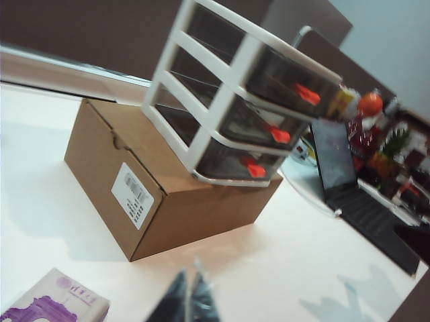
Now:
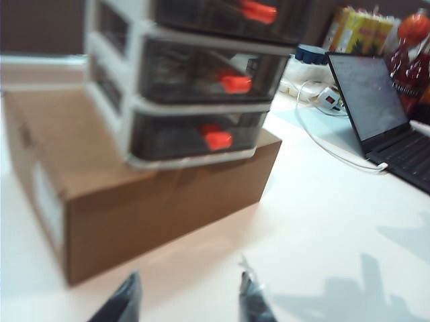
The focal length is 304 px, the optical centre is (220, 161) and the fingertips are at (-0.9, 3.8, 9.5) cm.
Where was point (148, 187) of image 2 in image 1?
[204, 195]
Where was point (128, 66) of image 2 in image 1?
[211, 108]
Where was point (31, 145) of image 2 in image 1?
[117, 148]
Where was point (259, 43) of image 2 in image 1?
[299, 112]
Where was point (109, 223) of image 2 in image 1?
[176, 216]
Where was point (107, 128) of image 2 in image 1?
[170, 144]
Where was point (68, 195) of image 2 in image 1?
[166, 190]
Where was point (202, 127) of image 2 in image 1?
[243, 160]
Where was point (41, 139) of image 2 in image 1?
[130, 145]
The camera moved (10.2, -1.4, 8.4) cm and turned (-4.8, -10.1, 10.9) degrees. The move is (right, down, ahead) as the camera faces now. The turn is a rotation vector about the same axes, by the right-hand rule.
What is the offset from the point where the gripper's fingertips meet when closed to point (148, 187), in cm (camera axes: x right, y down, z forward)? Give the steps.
Match in image 1: (204, 195)
Lens distortion: small
Corrected for the turn = (204, 195) rotated by (4.8, 10.1, -10.9) degrees = (262, 167)
Parallax in x = 262 - 148 = 114 px
Pixels from centre = 262 - 220 = 42 px
Depth = (focal length * move right - pixels from centre * move ahead) / parallax = (304 * 10.2 - 42 * 8.4) / 114 = (3100.8 - 352.8) / 114 = 2748 / 114 = 24.1 cm
Right of the camera = (x - centre x) * depth / focal length = (148 - 220) * 24.1 / 304 = -5.7 cm
Down from the camera = (y - centre y) * depth / focal length = (187 - 161) * 24.1 / 304 = 2.1 cm
From the fingertips = (right, down, depth) - fingertips = (-5.7, 2.1, 24.1) - (-0.9, 3.8, 9.5) = (-4.8, -1.7, 14.6) cm
If I closed now, would that point be between the fingertips? no
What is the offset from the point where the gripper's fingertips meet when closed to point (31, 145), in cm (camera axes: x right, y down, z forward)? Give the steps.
Match in image 1: (117, 148)
Lens distortion: small
Corrected for the turn = (117, 148) rotated by (4.8, 10.1, -10.9) degrees = (170, 138)
Parallax in x = 170 - 31 = 139 px
Pixels from centre = 170 - 220 = -50 px
Depth = (focal length * move right - pixels from centre * move ahead) / parallax = (304 * 10.2 - (-50) * 8.4) / 139 = (3100.8 - (-420)) / 139 = 3520.8 / 139 = 25.3 cm
Right of the camera = (x - centre x) * depth / focal length = (31 - 220) * 25.3 / 304 = -15.7 cm
Down from the camera = (y - centre y) * depth / focal length = (145 - 161) * 25.3 / 304 = -1.3 cm
From the fingertips = (right, down, depth) - fingertips = (-15.7, -1.3, 25.3) - (-0.9, 3.8, 9.5) = (-14.8, -5.1, 15.8) cm
If I closed now, would that point be between the fingertips? no
